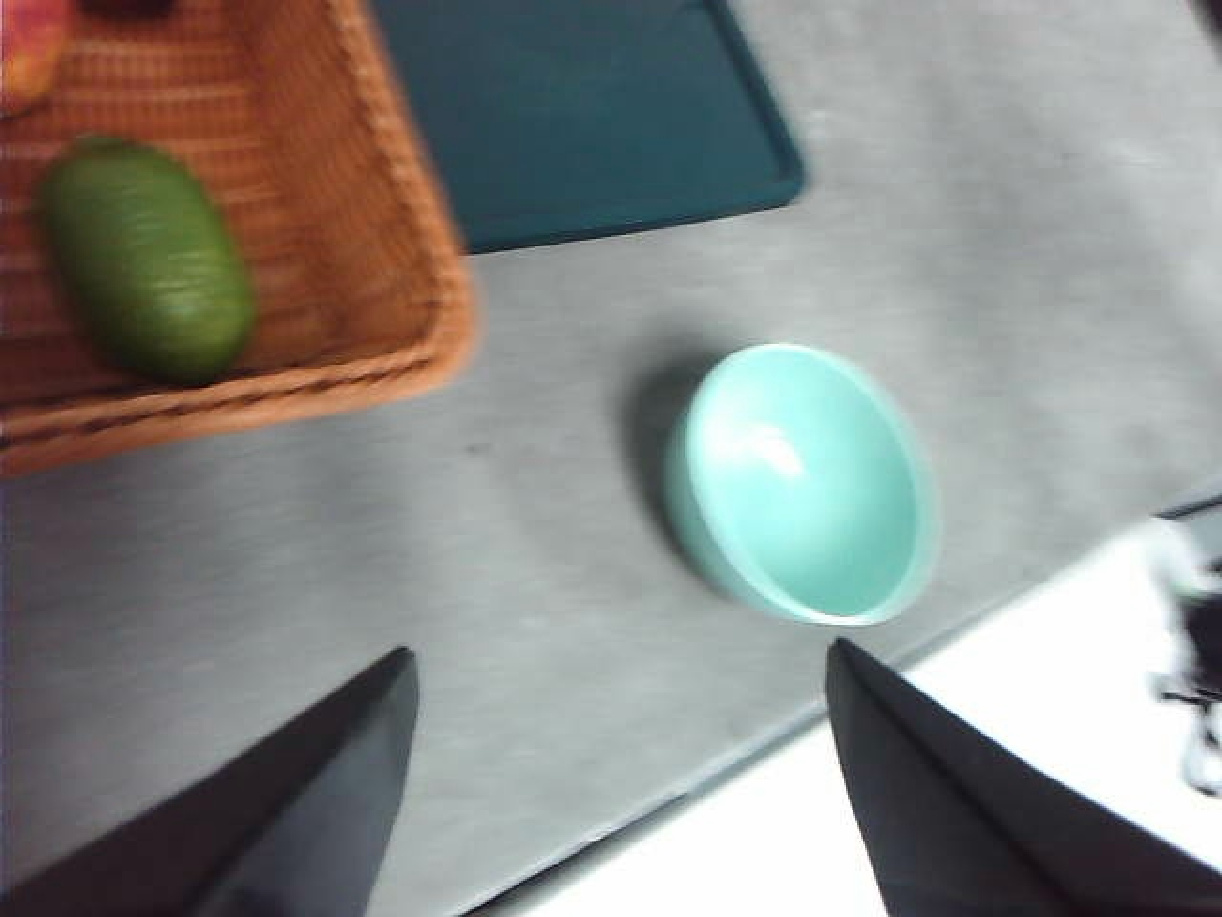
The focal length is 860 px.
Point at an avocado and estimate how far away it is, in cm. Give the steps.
Pixel: (147, 260)
Edges: (69, 301), (224, 220)
Size in the image = sqrt((224 - 69)**2 + (301 - 220)**2) = 175 px
Real size ~ 5.1 cm
Distance from the camera = focal length * real size / size in the image = 860 * 5.1 / 175 = 25.1 cm
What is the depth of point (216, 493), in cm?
29.6
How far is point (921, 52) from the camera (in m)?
0.592
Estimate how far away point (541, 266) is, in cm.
39.0
